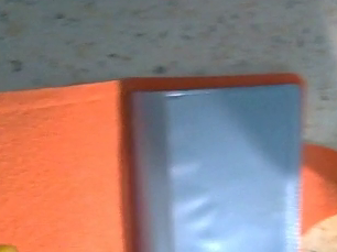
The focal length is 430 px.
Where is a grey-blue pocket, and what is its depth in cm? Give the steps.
Pixel: (218, 216)
Opposite edges: (136, 223), (299, 215)
Size in pixels = sqrt((299 - 136)^2 + (223 - 215)^2) = 163 px
Actual size: about 6.3 cm
Depth = focal length * actual size / size in pixels = 430 * 6.3 / 163 = 16.6 cm
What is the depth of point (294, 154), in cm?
16.5
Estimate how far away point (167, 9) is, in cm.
15.1
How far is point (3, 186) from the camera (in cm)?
12.5
